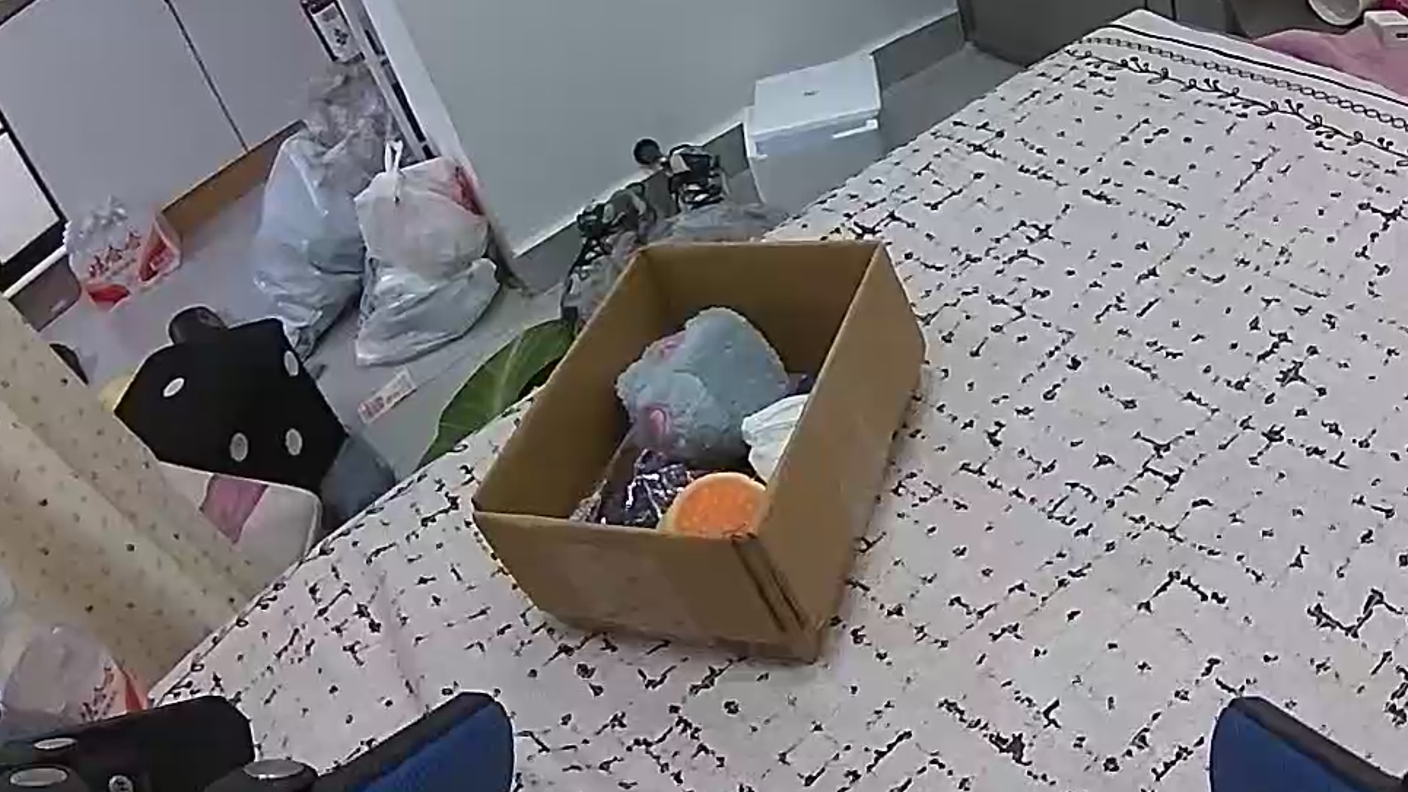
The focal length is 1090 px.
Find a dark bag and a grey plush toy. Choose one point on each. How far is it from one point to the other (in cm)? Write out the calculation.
Dark bag: at (645, 495), depth ≈ 53.6 cm
Grey plush toy: at (718, 378), depth ≈ 54.8 cm
Gap in the image plane ≈ 6.8 cm
Depth gap = 54.8 - 53.6 = 1.2 cm
Distance = sqrt(gap in the image plane^2 + depth gap^2) = sqrt(6.8^2 + 1.2^2) = 6.9 cm
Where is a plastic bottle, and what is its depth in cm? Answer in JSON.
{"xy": [40, 648], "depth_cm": 40.1}
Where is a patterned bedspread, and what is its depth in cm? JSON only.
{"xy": [1338, 429], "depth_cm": 50.9}
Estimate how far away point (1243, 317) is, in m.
0.583
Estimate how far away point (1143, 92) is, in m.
0.760
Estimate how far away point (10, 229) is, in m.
2.355
